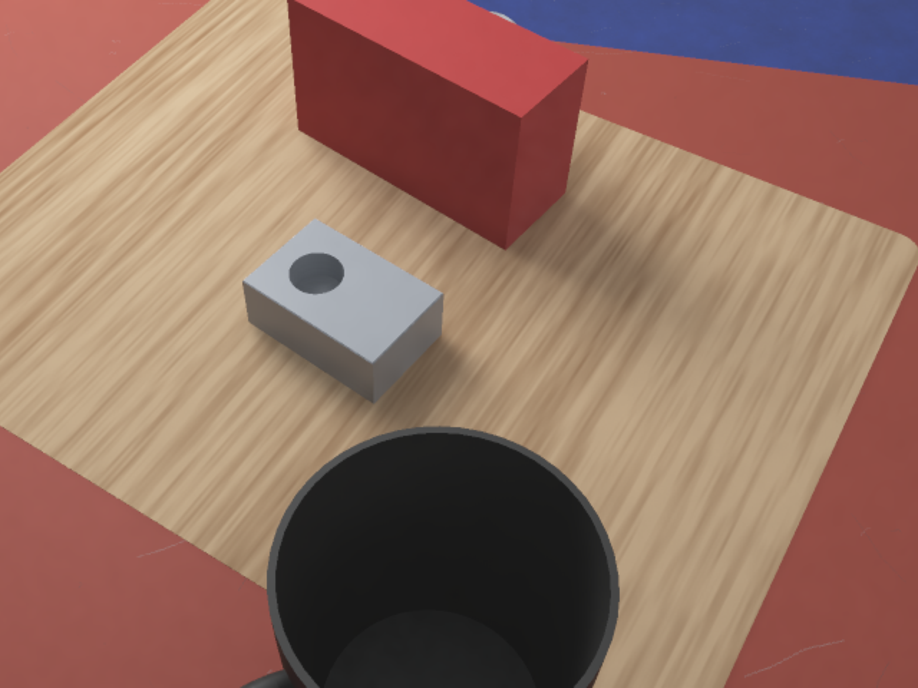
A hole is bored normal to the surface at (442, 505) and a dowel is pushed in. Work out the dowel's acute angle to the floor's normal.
88 deg
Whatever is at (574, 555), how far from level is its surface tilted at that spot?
89 deg
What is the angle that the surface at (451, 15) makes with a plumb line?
90 deg
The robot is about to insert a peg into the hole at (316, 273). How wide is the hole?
2 centimetres
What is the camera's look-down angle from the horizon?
52 deg
